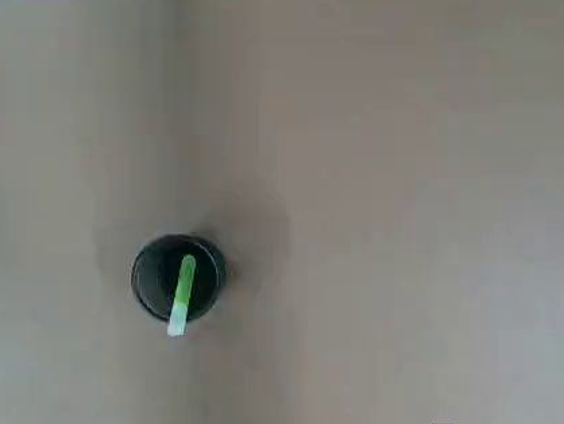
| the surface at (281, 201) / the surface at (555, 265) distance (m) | 0.343 |
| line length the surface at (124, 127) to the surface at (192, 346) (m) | 0.271 |
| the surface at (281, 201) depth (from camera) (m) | 0.626 |
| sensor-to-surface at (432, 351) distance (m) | 0.615 |
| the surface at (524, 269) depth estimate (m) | 0.617 |
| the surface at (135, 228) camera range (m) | 0.629 |
